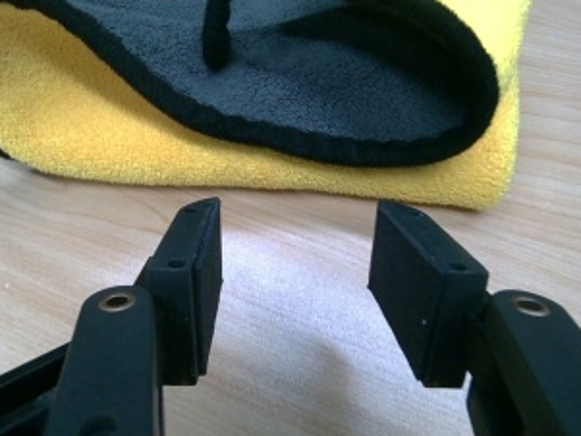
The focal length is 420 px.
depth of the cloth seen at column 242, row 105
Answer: Looks like 15.3 cm.
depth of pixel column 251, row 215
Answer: Looks like 15.6 cm.
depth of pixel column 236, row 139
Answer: Looks like 15.2 cm.
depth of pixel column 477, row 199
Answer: Looks like 15.8 cm.
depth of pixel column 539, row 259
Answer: Looks like 15.2 cm.
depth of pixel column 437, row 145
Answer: Looks like 14.6 cm.
